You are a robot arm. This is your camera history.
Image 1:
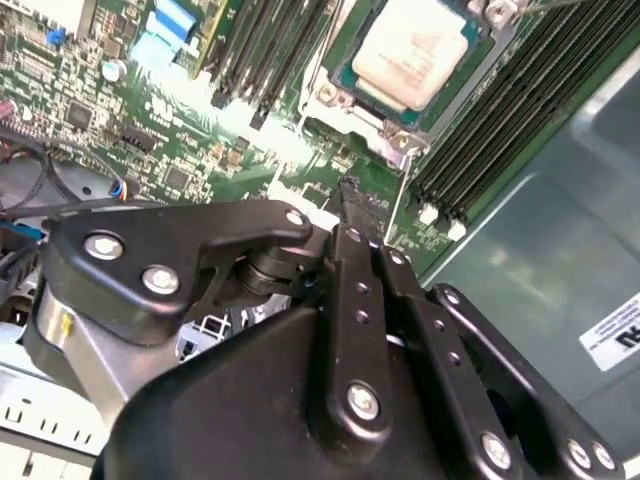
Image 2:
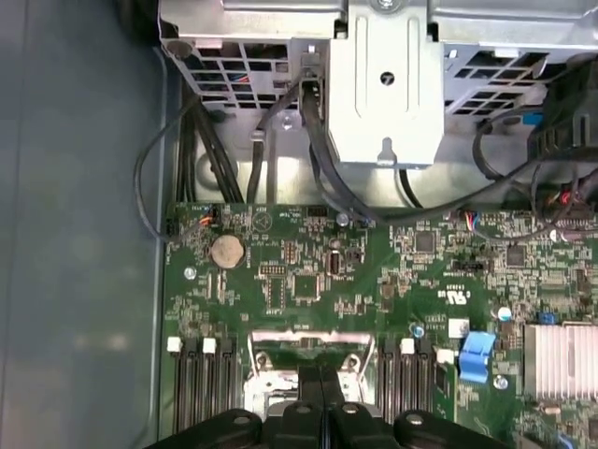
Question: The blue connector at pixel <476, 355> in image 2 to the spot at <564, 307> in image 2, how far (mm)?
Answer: 66 millimeters

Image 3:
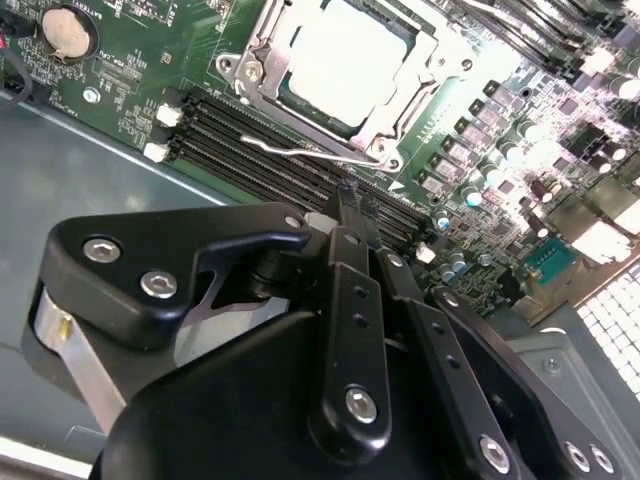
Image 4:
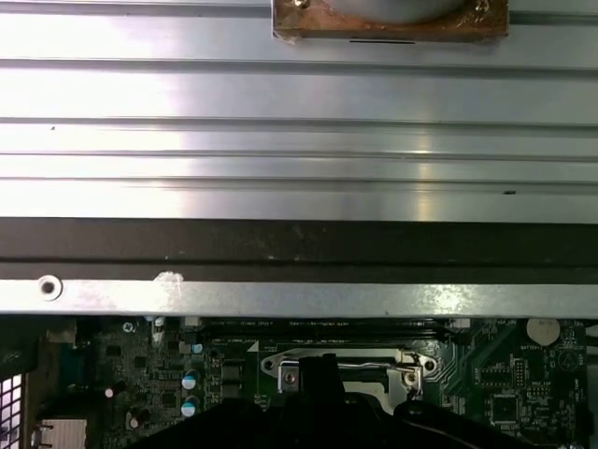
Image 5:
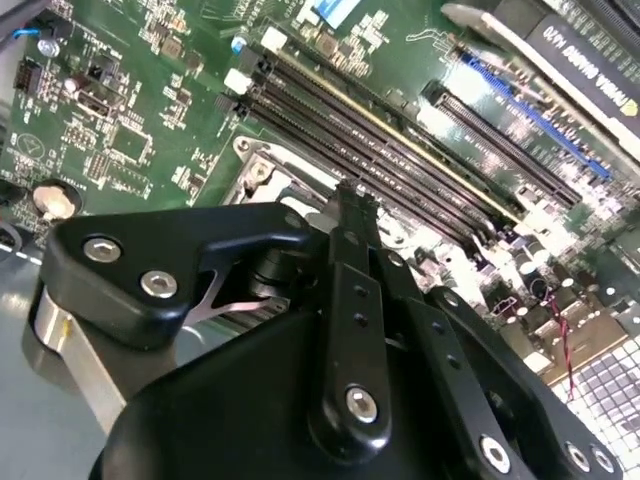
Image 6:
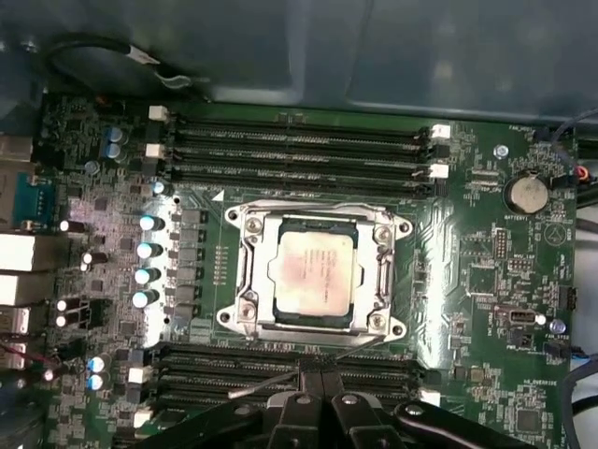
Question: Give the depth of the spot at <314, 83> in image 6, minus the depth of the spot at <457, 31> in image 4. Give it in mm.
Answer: -63 millimeters

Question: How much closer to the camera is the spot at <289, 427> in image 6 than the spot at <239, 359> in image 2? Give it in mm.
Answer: 138 millimeters

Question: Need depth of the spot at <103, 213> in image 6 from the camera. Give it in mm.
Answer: 205 millimeters

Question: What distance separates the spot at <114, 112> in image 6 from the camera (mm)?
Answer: 208 millimeters

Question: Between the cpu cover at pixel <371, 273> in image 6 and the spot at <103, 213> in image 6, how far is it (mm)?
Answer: 151 millimeters

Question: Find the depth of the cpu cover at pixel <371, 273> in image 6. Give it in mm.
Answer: 196 millimeters

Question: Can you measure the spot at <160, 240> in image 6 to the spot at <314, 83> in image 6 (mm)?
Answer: 117 millimeters

